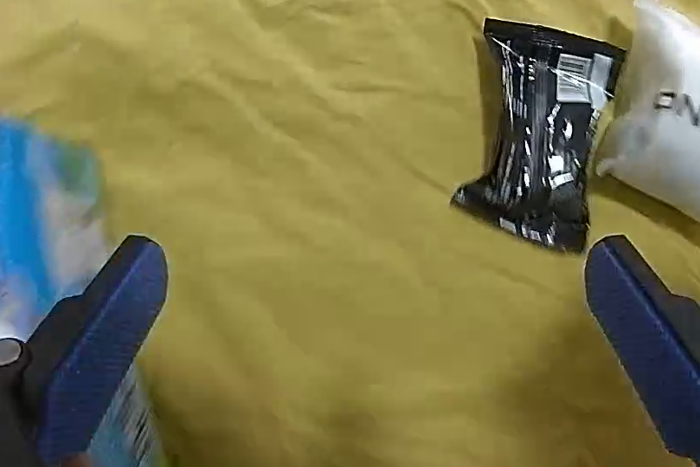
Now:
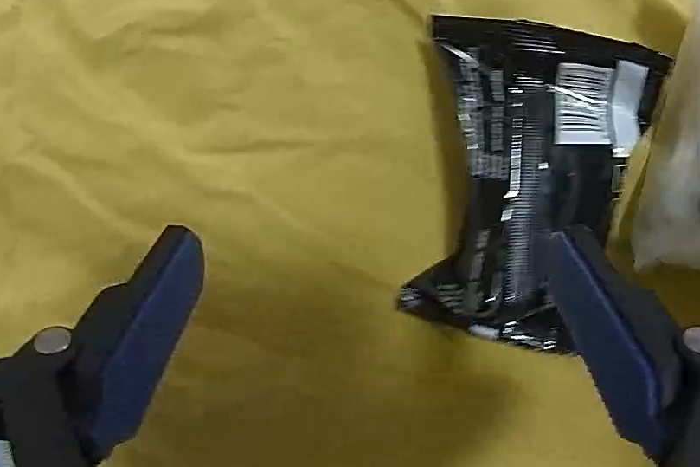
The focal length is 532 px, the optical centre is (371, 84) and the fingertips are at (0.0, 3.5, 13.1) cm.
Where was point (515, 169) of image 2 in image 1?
[531, 113]
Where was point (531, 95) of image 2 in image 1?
[541, 72]
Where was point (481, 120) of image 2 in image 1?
[512, 81]
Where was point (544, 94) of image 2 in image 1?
[549, 73]
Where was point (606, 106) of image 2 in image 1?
[586, 82]
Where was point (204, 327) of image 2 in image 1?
[313, 209]
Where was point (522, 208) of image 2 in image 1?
[534, 136]
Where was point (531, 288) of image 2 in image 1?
[540, 187]
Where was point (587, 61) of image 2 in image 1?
[576, 53]
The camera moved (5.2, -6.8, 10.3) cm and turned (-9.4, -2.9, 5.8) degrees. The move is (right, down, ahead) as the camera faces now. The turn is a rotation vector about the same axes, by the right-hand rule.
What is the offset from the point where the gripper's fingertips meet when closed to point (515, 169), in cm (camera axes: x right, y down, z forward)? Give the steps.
Same point in image 1: (531, 113)
Lens distortion: small
Without the rotation = (531, 113) rotated by (9.4, 2.9, -5.8) degrees = (560, 7)
Parallax in y = 7 - 169 = -162 px
Pixels from centre = 7 - 84 = -77 px
Depth = (focal length · move down - pixels from centre · move ahead) / parallax = (532 · (-6.8) - (-77) · 10.3) / (-162) = (-3617.6 - (-793.1)) / (-162) = -2824.5 / (-162) = 17.4 cm
Right of the camera ≈ 4.9 cm
Down from the camera ≈ 2.9 cm
From the fingertips = (right, down, depth) - fingertips = (4.9, 2.9, 17.4) - (0.0, 3.5, 13.1) = (4.9, -0.6, 4.3) cm
Between the fingers? no
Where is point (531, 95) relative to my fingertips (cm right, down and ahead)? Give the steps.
Same point in image 1: (541, 72)
Lens distortion: small
Without the rotation = (541, 72) rotated by (9.4, 2.9, -5.8) degrees = (568, -37)
Parallax in y = -37 - 95 = -132 px
Pixels from centre = -37 - 84 = -121 px
Depth = (focal length · move down - pixels from centre · move ahead) / parallax = (532 · (-6.8) - (-121) · 10.3) / (-132) = (-3617.6 - (-1246.3)) / (-132) = -2371.3 / (-132) = 18.0 cm
Right of the camera ≈ 5.6 cm
Down from the camera ≈ 0.4 cm
From the fingertips = (right, down, depth) - fingertips = (5.6, 0.4, 18.0) - (0.0, 3.5, 13.1) = (5.6, -3.1, 4.9) cm
Between the fingers? no
